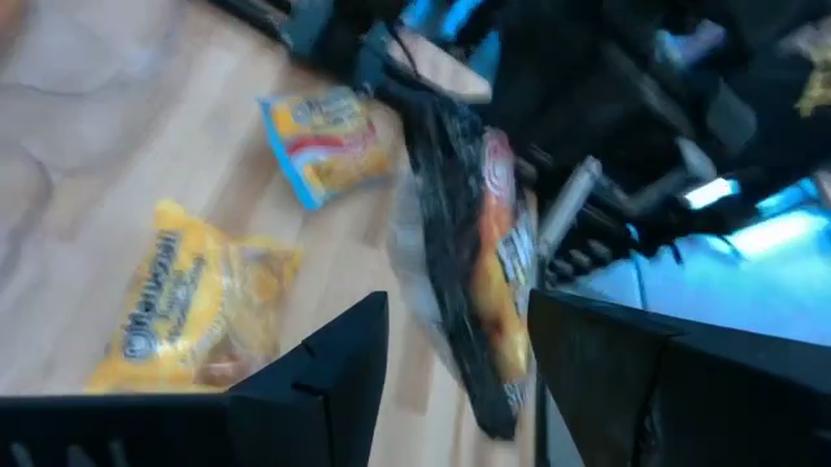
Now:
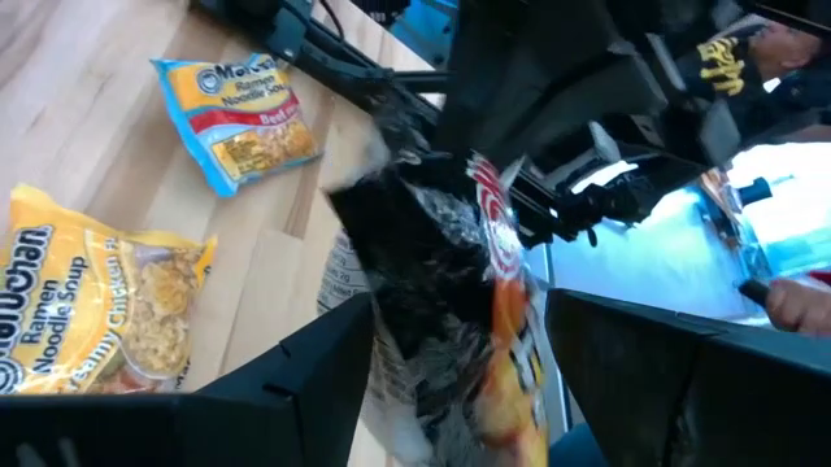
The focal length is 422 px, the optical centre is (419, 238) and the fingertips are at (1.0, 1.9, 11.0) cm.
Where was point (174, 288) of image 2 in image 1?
[269, 283]
